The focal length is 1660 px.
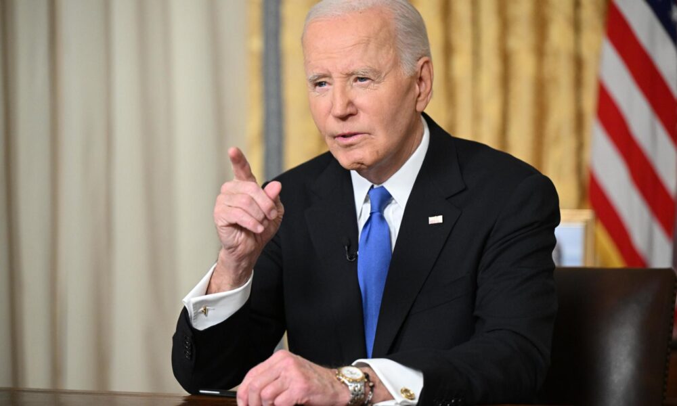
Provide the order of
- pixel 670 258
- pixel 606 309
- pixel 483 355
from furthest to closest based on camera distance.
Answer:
pixel 670 258, pixel 606 309, pixel 483 355

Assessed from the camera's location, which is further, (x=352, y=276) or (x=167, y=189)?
(x=167, y=189)

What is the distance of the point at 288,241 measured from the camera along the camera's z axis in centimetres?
484

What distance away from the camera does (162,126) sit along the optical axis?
330 inches

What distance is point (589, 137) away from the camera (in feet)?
26.2

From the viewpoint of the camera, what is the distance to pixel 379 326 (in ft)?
14.1

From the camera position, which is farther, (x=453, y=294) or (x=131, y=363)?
(x=131, y=363)

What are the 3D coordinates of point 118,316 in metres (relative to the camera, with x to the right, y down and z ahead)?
(-1.10, 0.57, 8.34)

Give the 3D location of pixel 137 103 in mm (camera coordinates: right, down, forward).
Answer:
(-1008, -501, 8352)

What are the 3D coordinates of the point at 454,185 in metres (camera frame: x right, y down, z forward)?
(0.31, -0.05, 4.51)

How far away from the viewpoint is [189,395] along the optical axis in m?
3.50

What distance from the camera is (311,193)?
4.95 m

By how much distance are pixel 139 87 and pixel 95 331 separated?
1.25 metres

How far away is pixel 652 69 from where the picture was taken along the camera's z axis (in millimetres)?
7906

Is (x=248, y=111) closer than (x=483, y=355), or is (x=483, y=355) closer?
(x=483, y=355)

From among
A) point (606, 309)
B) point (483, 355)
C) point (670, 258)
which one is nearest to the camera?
point (483, 355)

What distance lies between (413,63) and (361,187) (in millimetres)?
453

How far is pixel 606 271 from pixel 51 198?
4575 mm

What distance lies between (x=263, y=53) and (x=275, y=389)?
5324 mm

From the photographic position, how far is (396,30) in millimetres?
4371

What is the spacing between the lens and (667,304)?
4187 mm

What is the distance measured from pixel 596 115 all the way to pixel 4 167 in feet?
9.70

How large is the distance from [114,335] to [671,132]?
2928 mm
